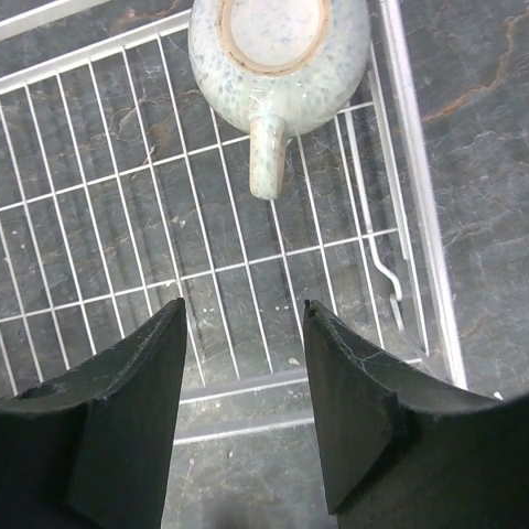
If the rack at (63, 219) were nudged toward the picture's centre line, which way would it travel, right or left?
Right.
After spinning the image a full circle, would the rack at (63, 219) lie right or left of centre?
Left.
